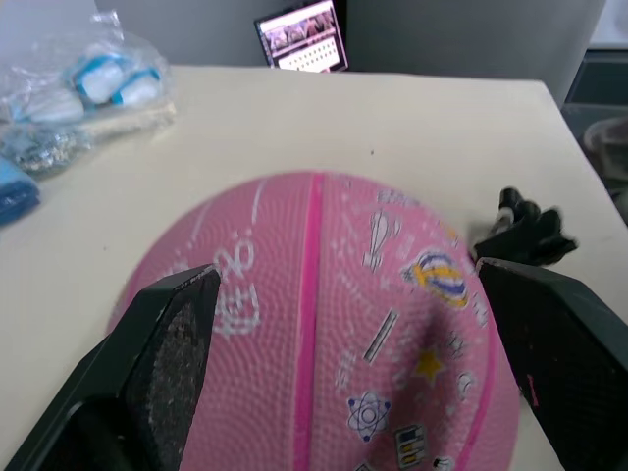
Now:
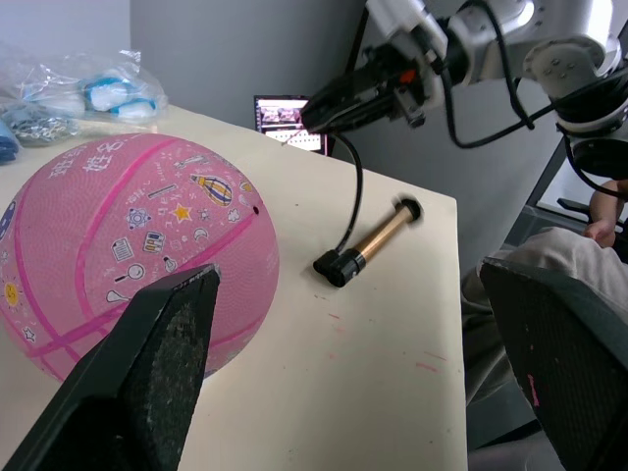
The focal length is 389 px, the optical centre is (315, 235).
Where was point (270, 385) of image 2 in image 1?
hidden
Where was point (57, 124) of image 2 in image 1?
[65, 140]
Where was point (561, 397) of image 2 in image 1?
on the gripper
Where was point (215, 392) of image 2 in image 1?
hidden
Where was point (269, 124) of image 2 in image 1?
[279, 50]
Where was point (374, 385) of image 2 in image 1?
hidden
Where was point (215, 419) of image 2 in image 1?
out of view
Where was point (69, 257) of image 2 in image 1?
out of view
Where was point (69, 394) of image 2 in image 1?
on the gripper
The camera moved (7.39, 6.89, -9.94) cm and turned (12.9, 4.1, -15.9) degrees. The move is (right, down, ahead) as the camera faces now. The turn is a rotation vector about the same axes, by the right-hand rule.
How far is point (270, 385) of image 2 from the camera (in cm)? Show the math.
Match in image 1: hidden, so can't triangulate
Depth ≈ 31.2 cm
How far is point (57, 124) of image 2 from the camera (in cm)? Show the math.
Match in image 1: (65, 140)
Lens distortion: small
With the camera's turn undone = (65, 140) rotated by (-12.9, -4.1, 15.9) degrees = (62, 158)
Disparity in y = 158 - 124 = 34 px
Pixels from centre = 158 - 235 = -77 px
Depth = (focal length · move down - pixels from centre · move ahead) / disparity = (389 · 6.89 - (-77) · (-9.94)) / 34 = (2680.21 - 765.38) / 34 = 1914.83 / 34 = 56.3 cm
